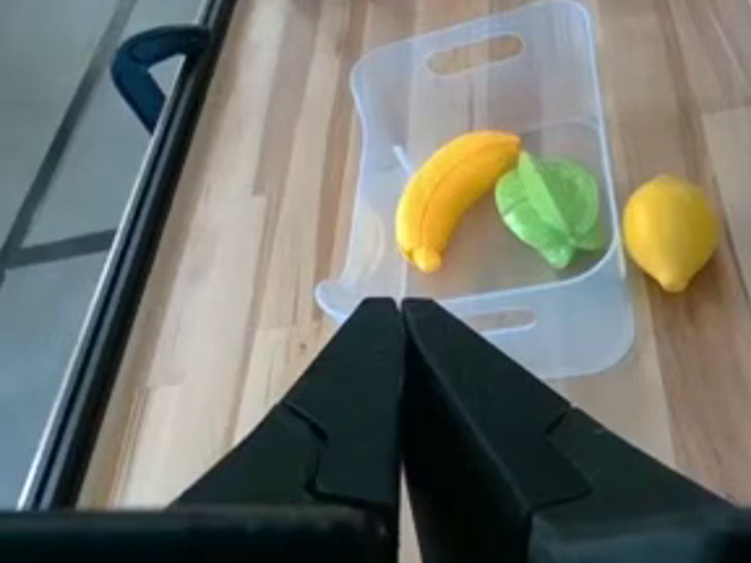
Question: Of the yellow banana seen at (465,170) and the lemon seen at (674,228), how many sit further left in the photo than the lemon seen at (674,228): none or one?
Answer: one

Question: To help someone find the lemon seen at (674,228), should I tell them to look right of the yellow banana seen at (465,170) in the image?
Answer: yes

